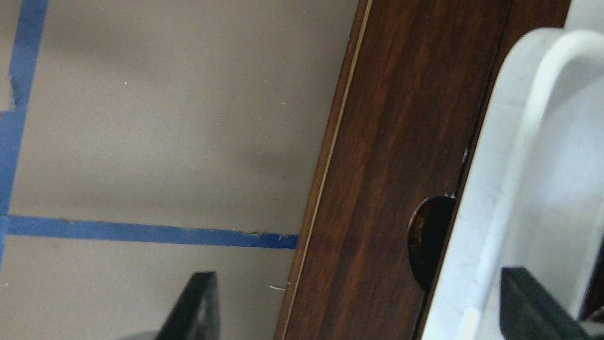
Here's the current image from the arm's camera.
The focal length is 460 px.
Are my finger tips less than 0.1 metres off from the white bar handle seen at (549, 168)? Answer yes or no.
Yes.
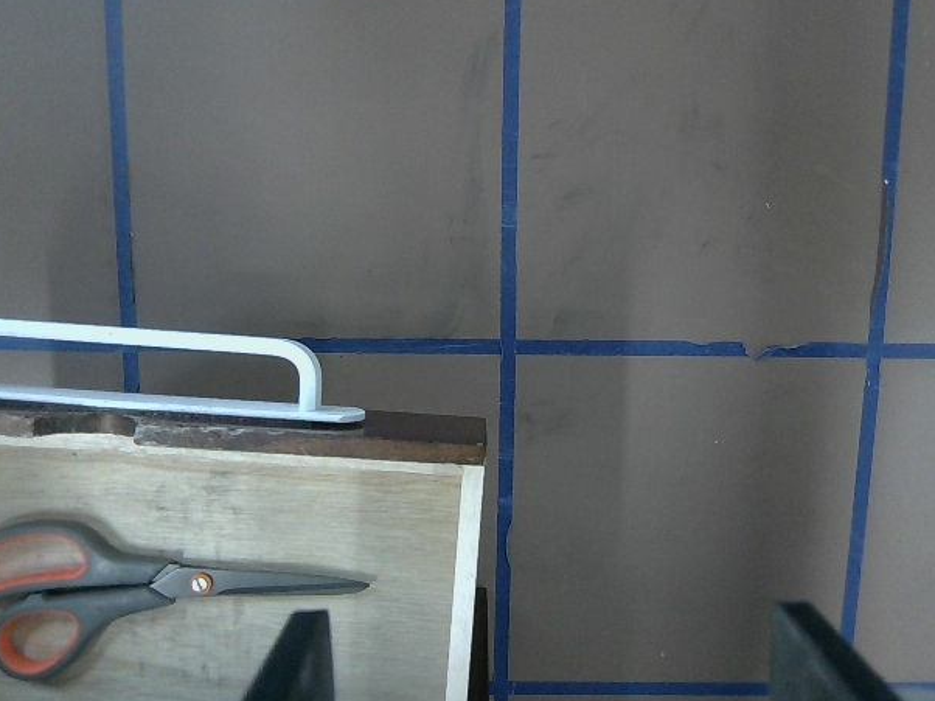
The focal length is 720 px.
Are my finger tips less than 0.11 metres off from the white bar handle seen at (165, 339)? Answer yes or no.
No.
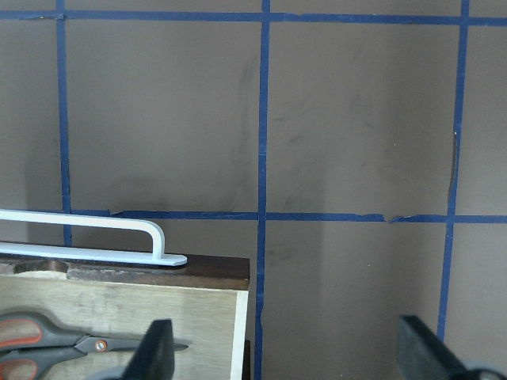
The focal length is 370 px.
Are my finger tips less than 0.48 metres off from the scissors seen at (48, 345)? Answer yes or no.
Yes.
